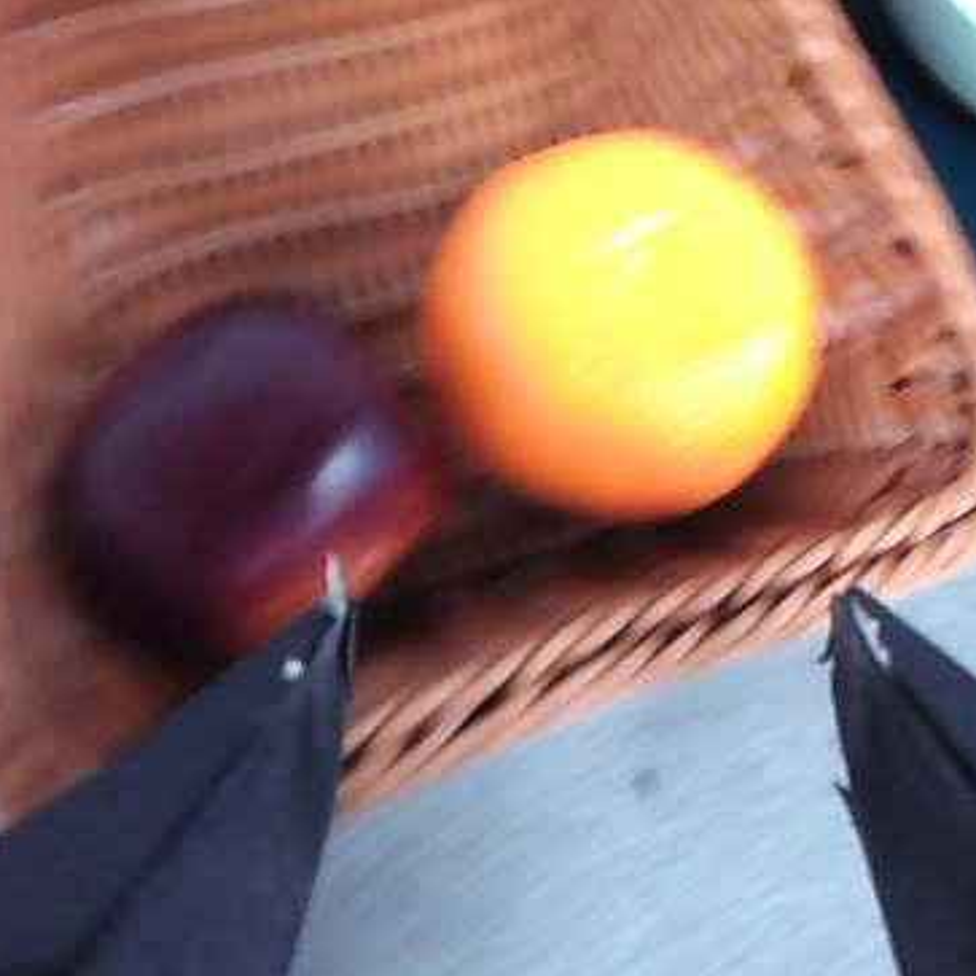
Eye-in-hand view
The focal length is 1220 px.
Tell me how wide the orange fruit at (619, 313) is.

About 2.9 inches.

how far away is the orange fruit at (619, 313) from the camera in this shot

About 8.6 inches.

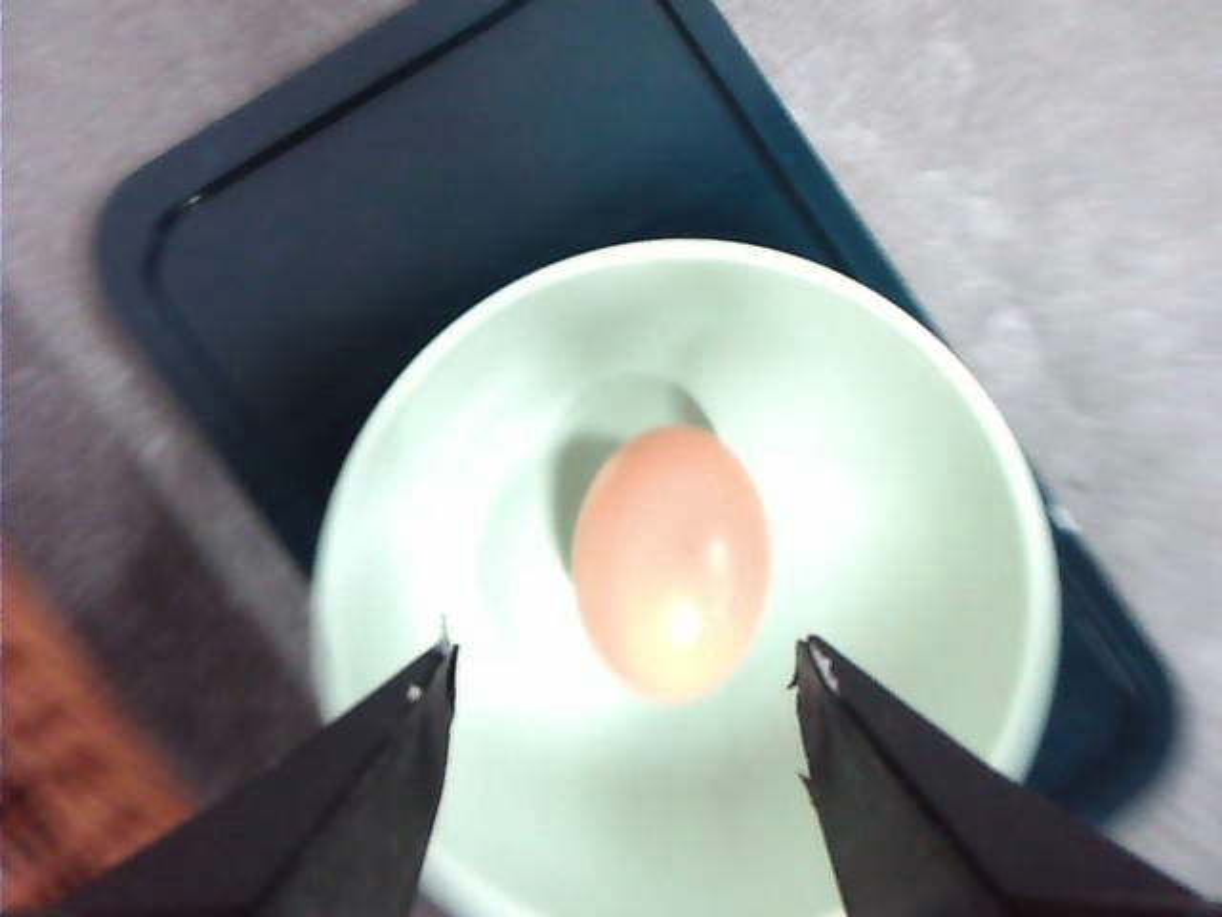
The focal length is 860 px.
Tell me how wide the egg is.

About 1.7 inches.

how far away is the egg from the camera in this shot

About 7.3 inches.

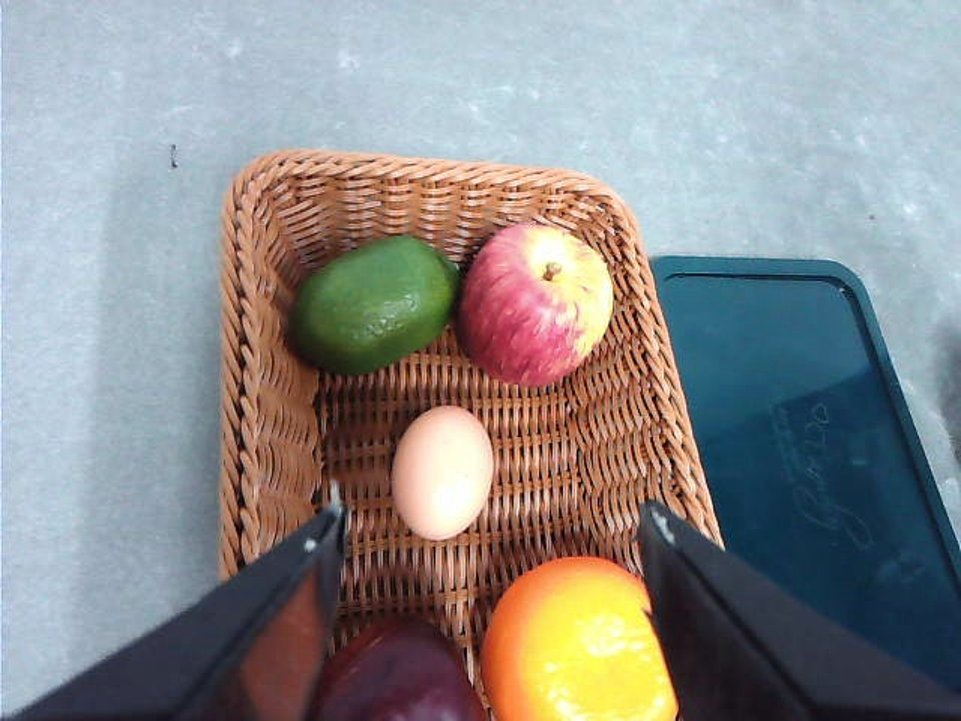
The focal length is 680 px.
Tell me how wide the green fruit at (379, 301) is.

About 2.0 inches.

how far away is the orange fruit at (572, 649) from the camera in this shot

About 9.8 inches.

